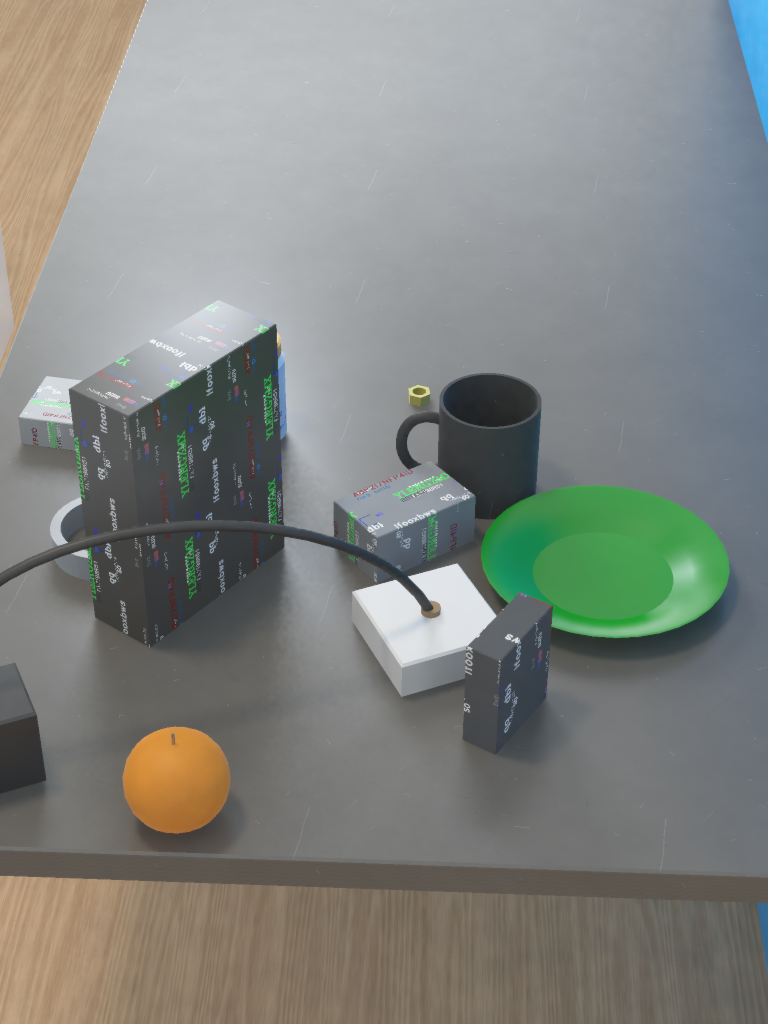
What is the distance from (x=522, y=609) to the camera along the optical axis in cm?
136.1

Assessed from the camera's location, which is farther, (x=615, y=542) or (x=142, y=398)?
(x=615, y=542)

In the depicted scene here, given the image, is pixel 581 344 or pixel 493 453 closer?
pixel 493 453

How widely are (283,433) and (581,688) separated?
411 mm

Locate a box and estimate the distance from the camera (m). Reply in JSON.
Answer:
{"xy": [406, 518], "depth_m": 1.524}

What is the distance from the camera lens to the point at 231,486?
4.831ft

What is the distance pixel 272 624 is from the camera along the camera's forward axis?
4.887ft

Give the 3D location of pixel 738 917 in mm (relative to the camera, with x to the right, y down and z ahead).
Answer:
(401, 458, 2106)

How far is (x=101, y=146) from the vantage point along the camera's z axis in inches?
86.14

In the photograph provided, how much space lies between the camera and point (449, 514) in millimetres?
1542

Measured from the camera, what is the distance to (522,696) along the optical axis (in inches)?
54.16

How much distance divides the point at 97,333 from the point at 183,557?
46.4 centimetres

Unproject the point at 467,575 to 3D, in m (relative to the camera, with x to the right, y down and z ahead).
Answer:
(0.069, 0.053, 1.541)

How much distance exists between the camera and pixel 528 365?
1.803 m

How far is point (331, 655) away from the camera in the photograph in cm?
146.0

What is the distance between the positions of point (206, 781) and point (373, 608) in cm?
24.0

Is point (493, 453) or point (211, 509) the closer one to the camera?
point (211, 509)

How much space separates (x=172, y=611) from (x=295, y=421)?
1.024 feet
